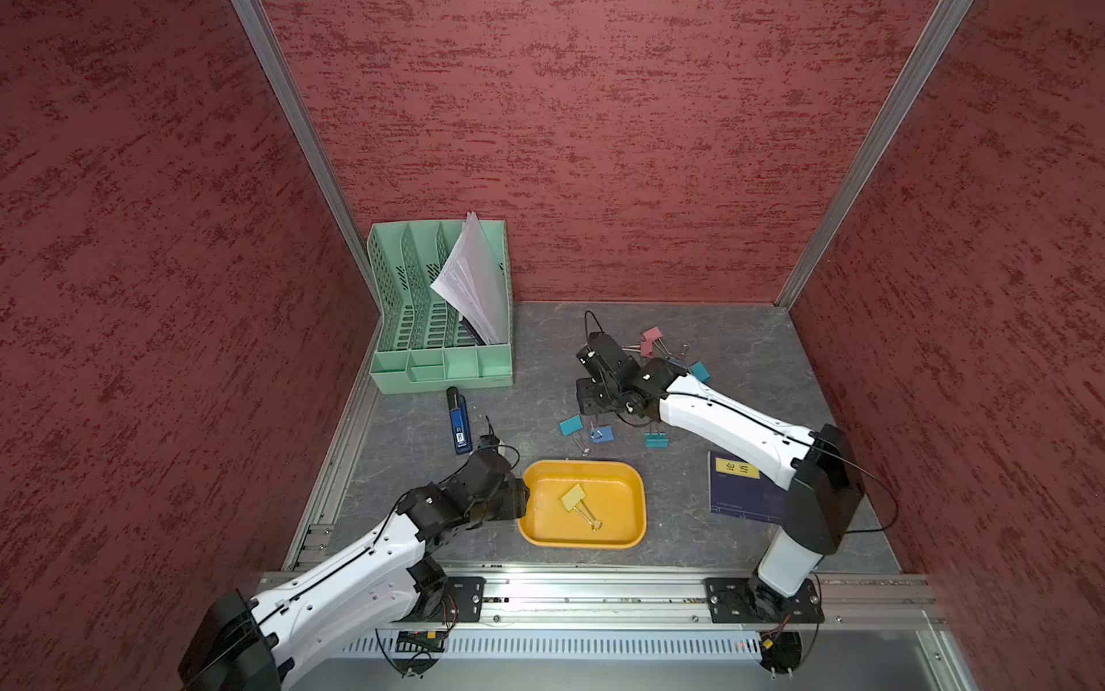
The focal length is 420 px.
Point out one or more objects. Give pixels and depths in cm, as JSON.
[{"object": "green file organizer", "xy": [422, 344], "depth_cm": 112.0}, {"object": "white paper stack", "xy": [471, 283], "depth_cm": 95.1}, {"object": "blue black stapler", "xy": [459, 412], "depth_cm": 95.0}]
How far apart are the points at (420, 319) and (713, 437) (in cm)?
84.4
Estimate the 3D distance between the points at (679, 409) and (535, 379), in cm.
58.1
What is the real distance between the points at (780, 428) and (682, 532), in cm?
44.2
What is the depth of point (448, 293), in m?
0.906
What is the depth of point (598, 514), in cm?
86.0
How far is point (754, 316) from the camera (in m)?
1.215
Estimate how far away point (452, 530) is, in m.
0.577
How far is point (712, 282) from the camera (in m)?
1.212
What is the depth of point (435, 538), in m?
0.563
